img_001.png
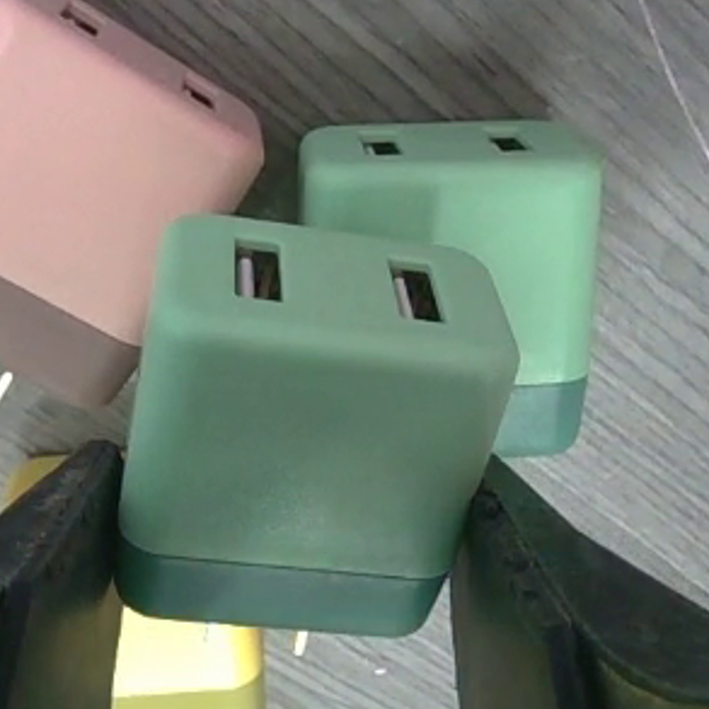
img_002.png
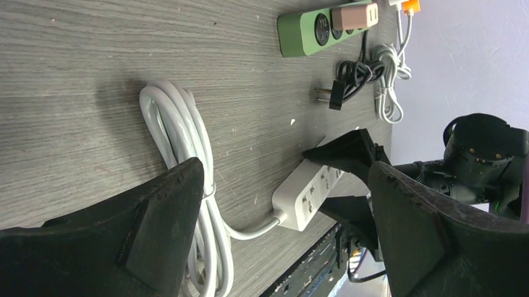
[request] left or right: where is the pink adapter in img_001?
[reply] left
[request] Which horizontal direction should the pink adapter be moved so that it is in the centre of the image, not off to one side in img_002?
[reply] left
